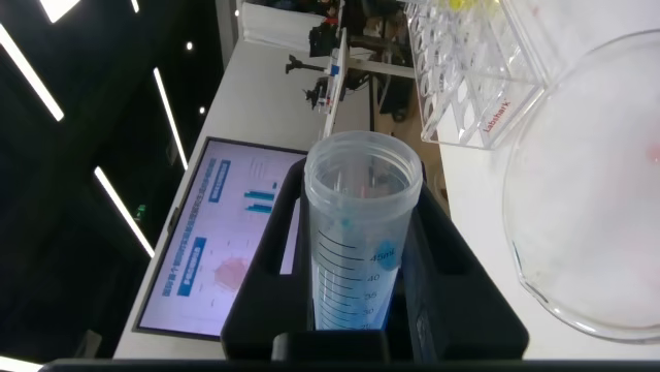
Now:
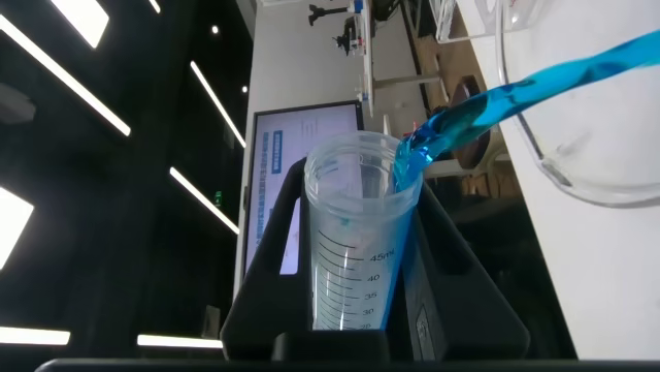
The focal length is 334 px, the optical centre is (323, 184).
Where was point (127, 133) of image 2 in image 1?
[58, 118]
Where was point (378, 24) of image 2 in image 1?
[348, 91]
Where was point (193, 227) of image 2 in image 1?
[102, 237]
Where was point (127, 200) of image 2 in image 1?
[32, 190]
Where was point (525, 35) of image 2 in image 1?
[488, 155]
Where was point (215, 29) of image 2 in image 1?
[189, 46]
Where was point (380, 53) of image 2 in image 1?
[342, 116]
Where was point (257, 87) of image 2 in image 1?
[216, 113]
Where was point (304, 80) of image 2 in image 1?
[265, 119]
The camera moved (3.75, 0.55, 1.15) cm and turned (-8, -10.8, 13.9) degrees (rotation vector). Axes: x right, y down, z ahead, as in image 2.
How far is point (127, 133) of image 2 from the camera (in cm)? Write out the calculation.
Match in image 1: (58, 118)
Lens distortion: small
Corrected for the turn = (58, 118) rotated by (8, 10.8, -13.9) degrees = (131, 133)
Parallax in x = 131 - 127 = 4 px, too small to triangulate
Depth ≈ 379.4 cm
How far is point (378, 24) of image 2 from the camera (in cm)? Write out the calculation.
Match in image 1: (348, 91)
Lens distortion: small
Corrected for the turn = (348, 91) rotated by (8, 10.8, -13.9) degrees = (384, 24)
Parallax in x = 384 - 378 = 6 px, too small to triangulate
Depth ≈ 433.7 cm
